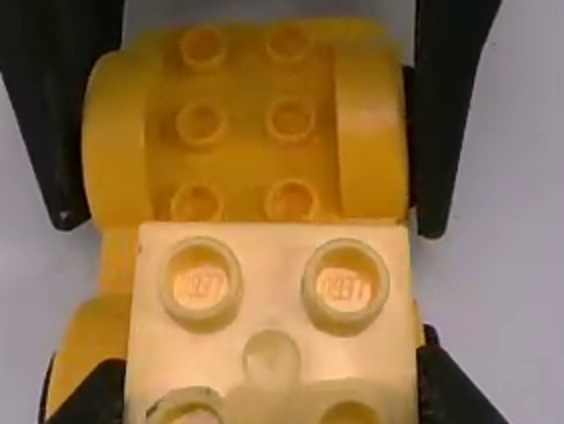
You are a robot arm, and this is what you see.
> From where this photo was taken, how far away is the spot at [113, 371]?
[a] 0.09 metres [b] 0.02 metres [c] 0.05 metres
[a] 0.09 metres
> From where this photo was taken, how far away is the spot at [489, 145]?
[a] 1.65 metres [b] 0.16 metres [c] 0.76 metres [d] 0.35 metres
[b] 0.16 metres
> From this vantage point, how far off is the spot at [313, 203]?
[a] 0.06 metres [b] 0.13 metres
[b] 0.13 metres
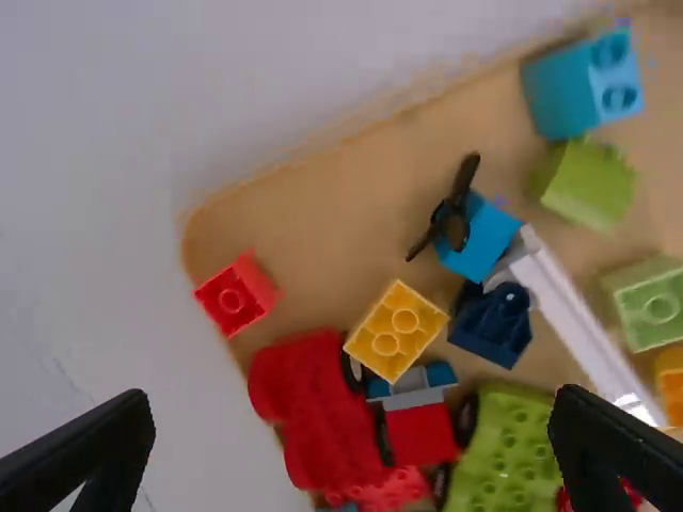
> From where this photo was taken, how far away is the yellow four-stud block at pixel [395, 332]?
[a] 0.21 metres [b] 0.11 metres [c] 0.86 metres [d] 0.43 metres
[a] 0.21 metres
> From where this photo was taken, how far away is the spot at [412, 316]?
[a] 0.21 metres [b] 0.11 metres
[a] 0.21 metres
> From this vantage point, how far off is the spot at [400, 461]?
[a] 0.14 metres [b] 0.22 metres
[b] 0.22 metres
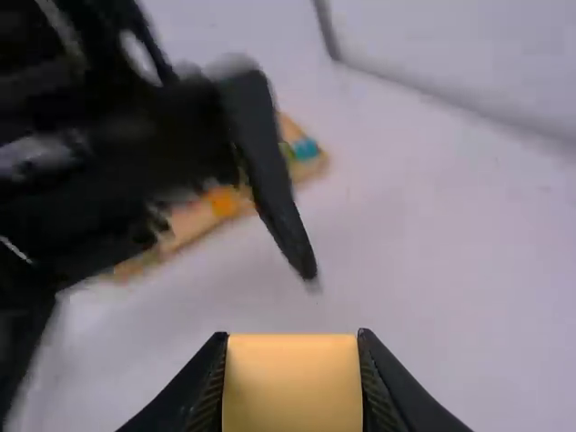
> From where this photo was taken, how far away is the spot at [107, 402]?
[a] 0.08 metres [b] 0.36 metres [c] 0.14 metres [d] 0.22 metres
[b] 0.36 metres
> From where this photo was taken, how far away is the block at pixel [293, 384]?
[a] 0.08 metres [b] 0.03 metres [c] 0.05 metres
[a] 0.08 metres
> From this vantage point, how far off is the spot at [471, 34]?
[a] 1.98 metres [b] 0.23 metres [c] 0.47 metres [d] 0.97 metres
[c] 0.47 metres
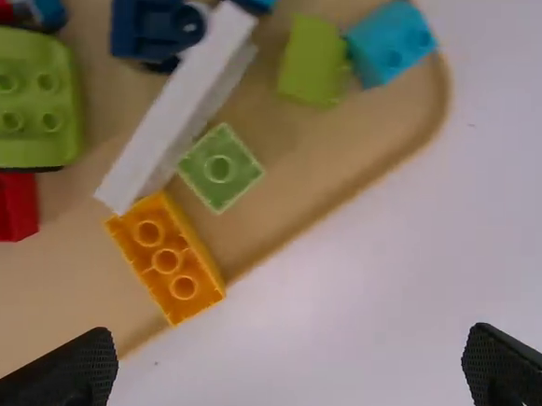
> From where this photo was taken, how far away is the light blue block at pixel [380, 35]?
[a] 0.11 metres [b] 0.17 metres
[b] 0.17 metres
> From where this photo was taken, how far away is the large green block at pixel [30, 148]?
[a] 0.10 metres [b] 0.06 metres [c] 0.16 metres [d] 0.04 metres
[c] 0.16 metres
> From this vantage point, how far off is the spot at [395, 39]?
[a] 0.17 metres [b] 0.11 metres
[a] 0.17 metres
